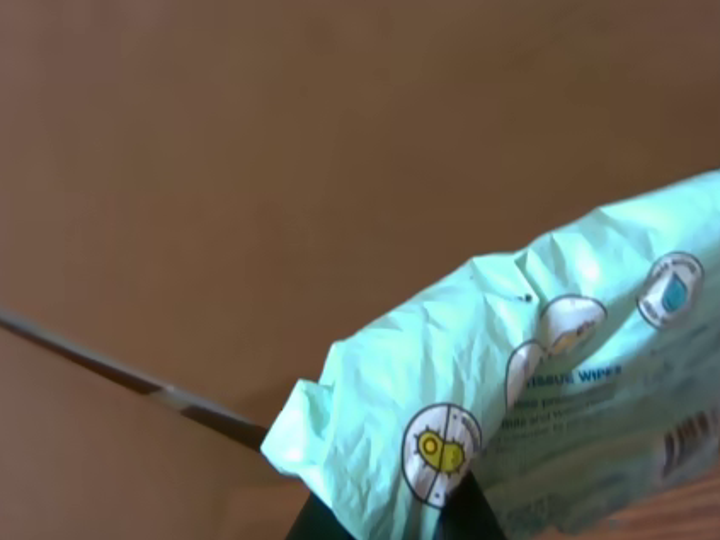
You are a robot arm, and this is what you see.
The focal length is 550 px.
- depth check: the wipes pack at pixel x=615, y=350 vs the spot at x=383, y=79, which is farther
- Farther: the spot at x=383, y=79
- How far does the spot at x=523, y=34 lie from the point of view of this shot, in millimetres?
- Somewhere near 145 mm.
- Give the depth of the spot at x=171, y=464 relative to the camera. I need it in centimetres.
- The spot at x=171, y=464 sits about 73.0 cm away.
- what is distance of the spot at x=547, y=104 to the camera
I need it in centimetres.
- 16.0 cm, roughly.
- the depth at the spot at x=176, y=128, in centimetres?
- Close to 22.2 cm.
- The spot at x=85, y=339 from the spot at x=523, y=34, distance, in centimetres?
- Approximately 60.7 cm.
